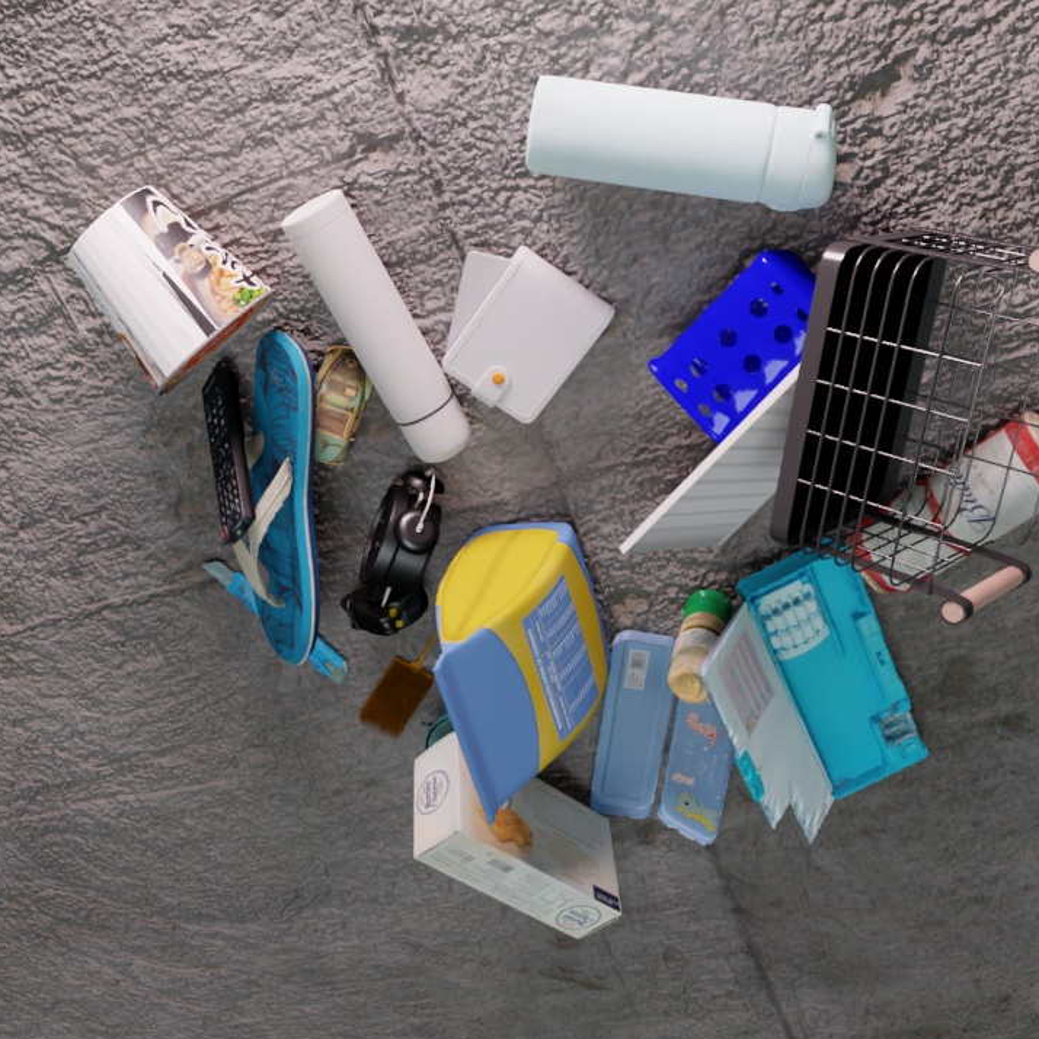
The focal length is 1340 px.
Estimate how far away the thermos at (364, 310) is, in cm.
103.7
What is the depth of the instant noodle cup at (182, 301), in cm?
102.7
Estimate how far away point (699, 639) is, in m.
1.067
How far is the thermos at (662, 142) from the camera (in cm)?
90.9
